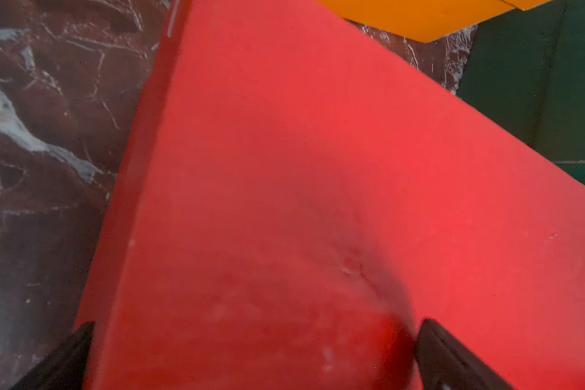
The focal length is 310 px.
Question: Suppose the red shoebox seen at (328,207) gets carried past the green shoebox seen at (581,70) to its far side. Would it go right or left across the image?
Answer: right

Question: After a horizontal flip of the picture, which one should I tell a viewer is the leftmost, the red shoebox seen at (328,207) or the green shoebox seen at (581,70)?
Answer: the green shoebox

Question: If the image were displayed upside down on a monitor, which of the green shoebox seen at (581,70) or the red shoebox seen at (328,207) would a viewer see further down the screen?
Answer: the green shoebox

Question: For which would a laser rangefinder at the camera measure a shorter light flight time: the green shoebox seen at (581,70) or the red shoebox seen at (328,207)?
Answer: the red shoebox

